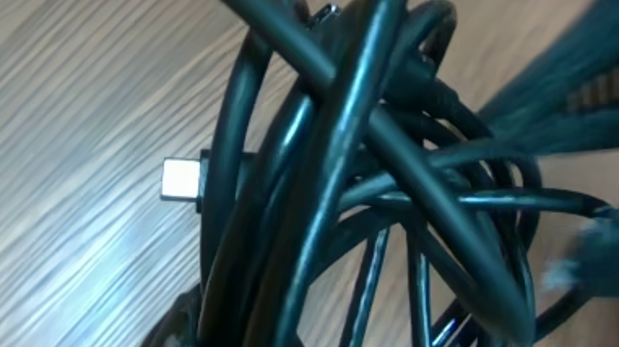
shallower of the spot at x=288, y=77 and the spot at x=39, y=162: spot at x=39, y=162
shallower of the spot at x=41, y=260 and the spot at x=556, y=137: spot at x=556, y=137
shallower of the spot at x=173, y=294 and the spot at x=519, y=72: spot at x=173, y=294
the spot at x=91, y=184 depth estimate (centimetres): 33.7
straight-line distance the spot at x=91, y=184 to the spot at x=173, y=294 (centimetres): 9.0
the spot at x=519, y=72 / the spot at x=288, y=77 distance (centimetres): 20.3
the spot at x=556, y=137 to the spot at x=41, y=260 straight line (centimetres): 29.1
